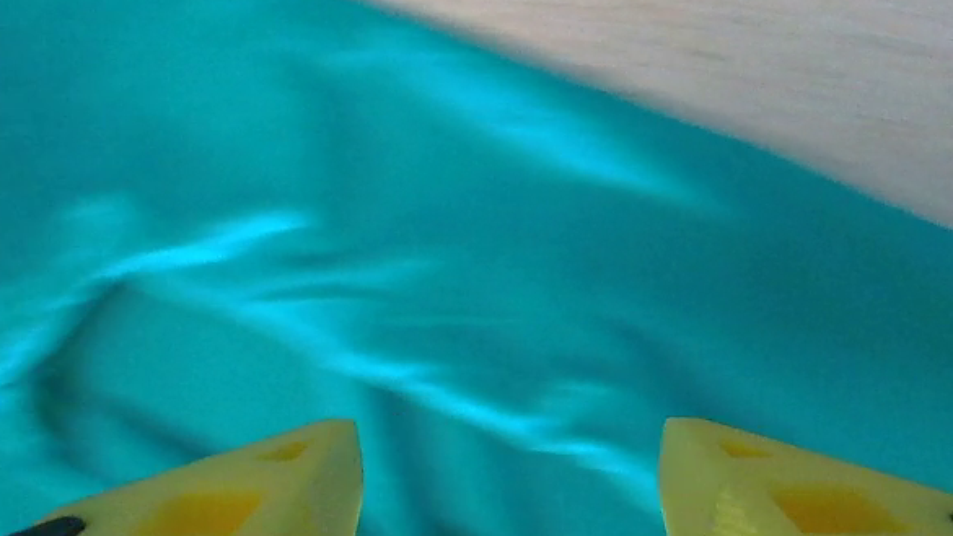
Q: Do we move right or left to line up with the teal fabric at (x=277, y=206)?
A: Left
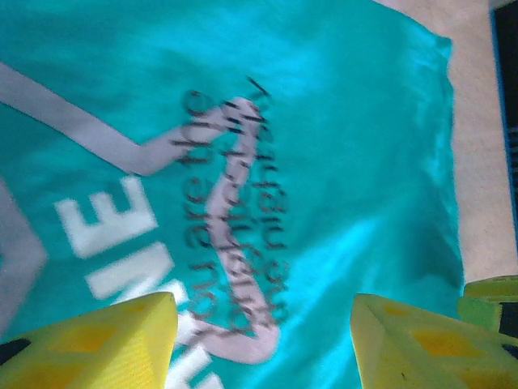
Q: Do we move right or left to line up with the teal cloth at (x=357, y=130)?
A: Right
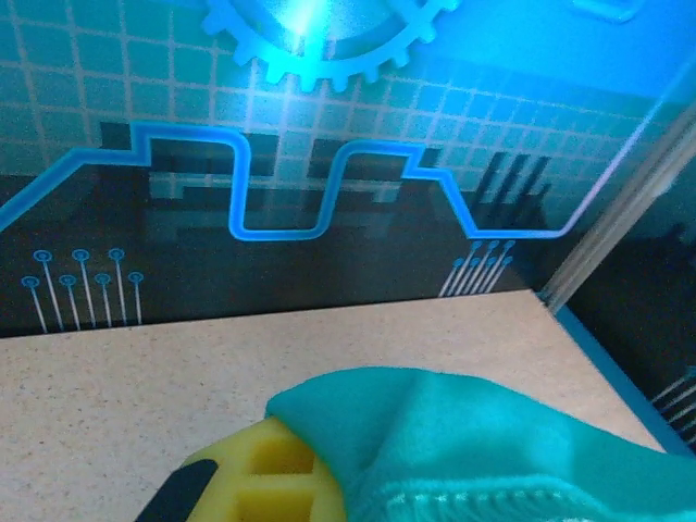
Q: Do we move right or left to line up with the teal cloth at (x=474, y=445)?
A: Right
